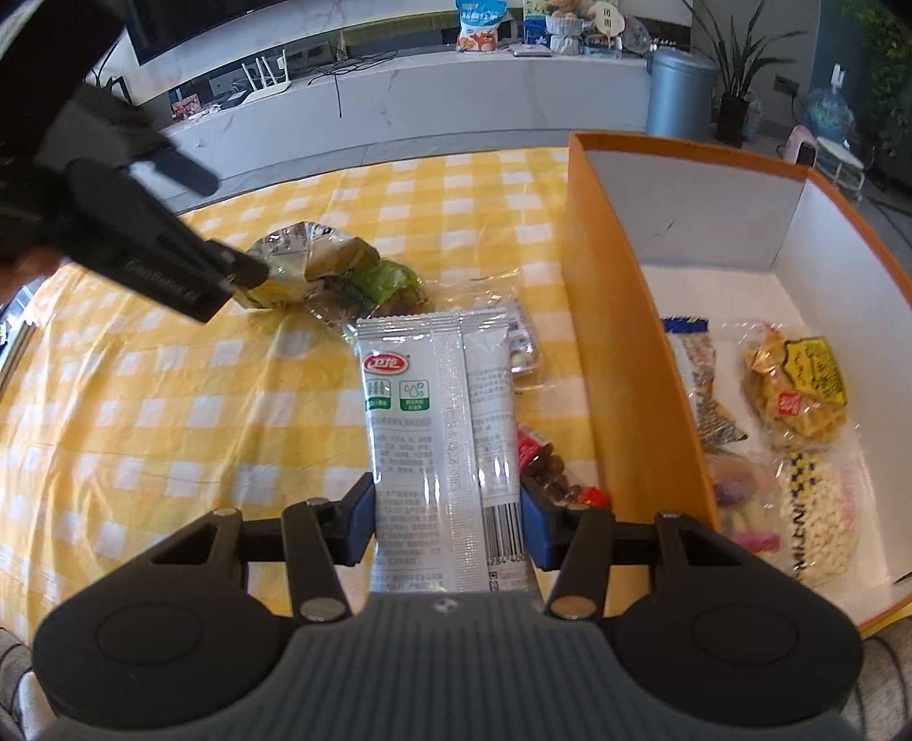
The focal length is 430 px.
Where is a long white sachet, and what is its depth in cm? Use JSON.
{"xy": [439, 399], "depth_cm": 14.1}
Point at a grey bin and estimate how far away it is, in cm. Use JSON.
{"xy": [679, 92], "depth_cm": 103.2}
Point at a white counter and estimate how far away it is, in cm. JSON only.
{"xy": [399, 86], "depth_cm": 124.8}
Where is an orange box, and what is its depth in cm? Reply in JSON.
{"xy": [622, 354], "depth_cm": 17.2}
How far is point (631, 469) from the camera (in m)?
0.163
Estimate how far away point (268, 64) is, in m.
1.247
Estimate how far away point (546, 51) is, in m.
1.184
